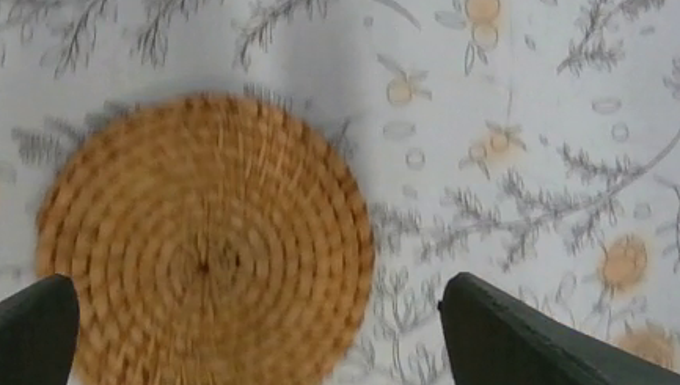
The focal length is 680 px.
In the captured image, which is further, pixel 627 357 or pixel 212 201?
pixel 212 201

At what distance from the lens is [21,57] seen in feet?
0.642

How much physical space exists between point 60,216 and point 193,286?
4.6 centimetres

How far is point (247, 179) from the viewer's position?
214mm

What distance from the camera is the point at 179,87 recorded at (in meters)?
0.210

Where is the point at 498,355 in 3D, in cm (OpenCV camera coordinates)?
(2.6, 2.8, 11.8)

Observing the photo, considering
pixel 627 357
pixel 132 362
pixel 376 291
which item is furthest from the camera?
pixel 376 291

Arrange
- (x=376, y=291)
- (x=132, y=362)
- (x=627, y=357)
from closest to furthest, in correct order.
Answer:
(x=627, y=357), (x=132, y=362), (x=376, y=291)

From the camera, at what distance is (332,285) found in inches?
8.78

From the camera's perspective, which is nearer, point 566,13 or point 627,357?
point 627,357

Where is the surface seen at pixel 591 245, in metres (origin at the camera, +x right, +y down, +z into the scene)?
(0.089, 0.019, 0.256)

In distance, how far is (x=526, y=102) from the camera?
0.245 metres

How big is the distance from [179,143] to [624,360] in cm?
14.6

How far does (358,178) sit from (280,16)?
5.9 centimetres

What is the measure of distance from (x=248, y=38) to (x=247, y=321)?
90 millimetres

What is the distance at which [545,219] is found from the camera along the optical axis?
250 millimetres

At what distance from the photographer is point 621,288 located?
260mm

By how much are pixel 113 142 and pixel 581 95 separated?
0.163m

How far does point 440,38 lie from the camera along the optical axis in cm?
23.5

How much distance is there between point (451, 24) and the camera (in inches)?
9.29

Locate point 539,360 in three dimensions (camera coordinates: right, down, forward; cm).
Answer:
(2.8, 2.4, 10.1)

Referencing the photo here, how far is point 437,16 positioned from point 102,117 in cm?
11.5

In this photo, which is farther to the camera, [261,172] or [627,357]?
[261,172]
